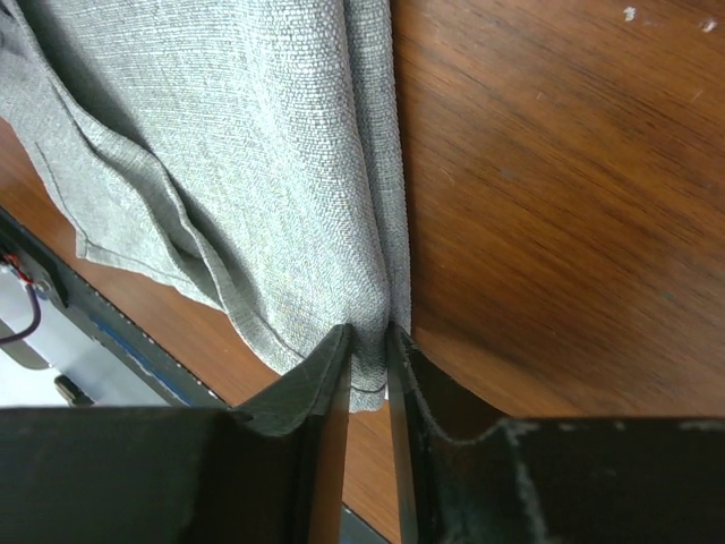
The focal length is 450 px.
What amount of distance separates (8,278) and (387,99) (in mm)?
622

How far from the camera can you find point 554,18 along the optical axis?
0.267ft

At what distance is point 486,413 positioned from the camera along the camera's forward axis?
7.4cm

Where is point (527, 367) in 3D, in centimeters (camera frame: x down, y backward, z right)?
(2.8, -13.8, 4.8)

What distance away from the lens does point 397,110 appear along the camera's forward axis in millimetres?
111

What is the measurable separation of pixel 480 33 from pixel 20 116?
24.9 centimetres

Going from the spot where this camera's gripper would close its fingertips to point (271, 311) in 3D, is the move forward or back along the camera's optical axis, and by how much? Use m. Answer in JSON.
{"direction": "forward", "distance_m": 0.050}

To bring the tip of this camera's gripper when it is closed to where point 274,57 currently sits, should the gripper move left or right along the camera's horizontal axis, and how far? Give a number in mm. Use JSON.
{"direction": "left", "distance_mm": 22}

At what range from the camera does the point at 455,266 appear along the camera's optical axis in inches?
5.12

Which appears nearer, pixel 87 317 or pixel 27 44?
pixel 27 44

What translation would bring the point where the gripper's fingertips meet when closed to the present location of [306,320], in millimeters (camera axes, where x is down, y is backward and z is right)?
(-1, -37, -26)

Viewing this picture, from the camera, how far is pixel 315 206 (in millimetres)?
131

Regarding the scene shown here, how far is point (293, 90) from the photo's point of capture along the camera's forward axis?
10.9 centimetres

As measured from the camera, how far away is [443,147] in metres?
0.110

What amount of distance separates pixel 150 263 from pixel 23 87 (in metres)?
0.100

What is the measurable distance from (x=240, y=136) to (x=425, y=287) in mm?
78

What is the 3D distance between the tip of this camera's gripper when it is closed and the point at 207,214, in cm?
8.9

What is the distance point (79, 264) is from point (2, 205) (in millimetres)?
106

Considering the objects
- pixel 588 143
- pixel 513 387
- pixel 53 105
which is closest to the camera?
pixel 588 143

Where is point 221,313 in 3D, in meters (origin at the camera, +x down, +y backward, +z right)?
(0.019, -0.247, -0.083)

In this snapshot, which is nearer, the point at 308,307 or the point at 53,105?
the point at 308,307

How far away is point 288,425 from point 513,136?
0.076 metres

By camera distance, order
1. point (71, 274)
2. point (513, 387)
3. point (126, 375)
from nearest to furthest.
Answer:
point (513, 387)
point (71, 274)
point (126, 375)

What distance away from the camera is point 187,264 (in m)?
0.221

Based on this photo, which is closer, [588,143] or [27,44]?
[588,143]

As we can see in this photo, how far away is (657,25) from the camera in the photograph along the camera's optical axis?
0.242 feet

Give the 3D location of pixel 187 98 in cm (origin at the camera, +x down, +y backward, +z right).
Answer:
(-6.1, -14.9, -6.2)
